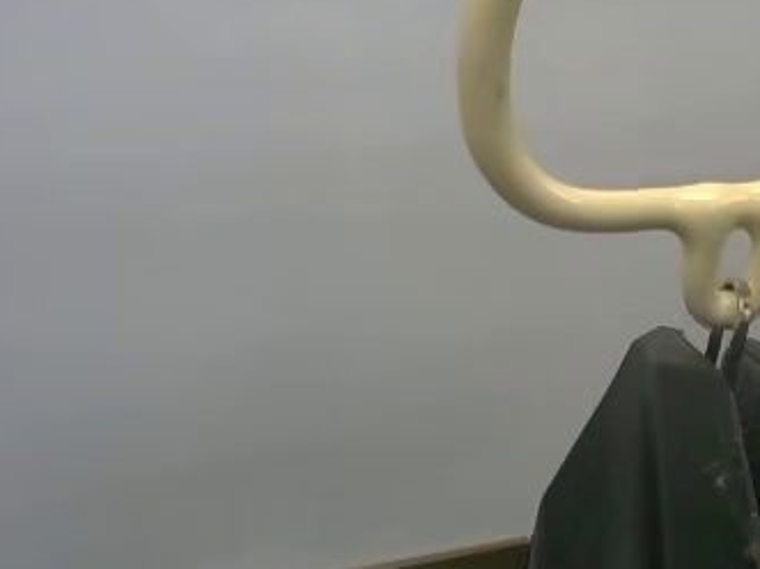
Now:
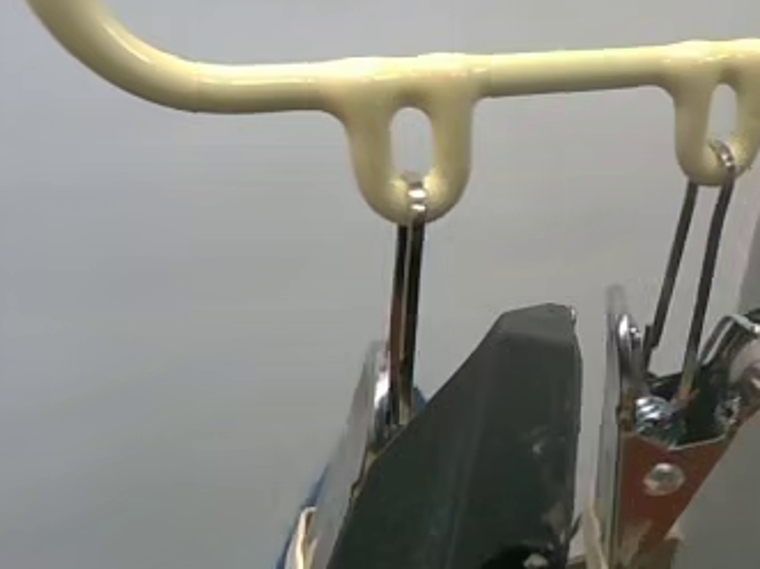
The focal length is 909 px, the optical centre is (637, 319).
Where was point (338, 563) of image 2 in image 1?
on the gripper
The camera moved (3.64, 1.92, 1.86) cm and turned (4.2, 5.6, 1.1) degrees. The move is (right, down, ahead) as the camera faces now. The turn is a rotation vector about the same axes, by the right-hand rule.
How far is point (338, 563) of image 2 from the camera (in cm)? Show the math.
Match in image 1: it moves with the camera, so can't triangulate
Depth by eye ≈ 6.5 cm
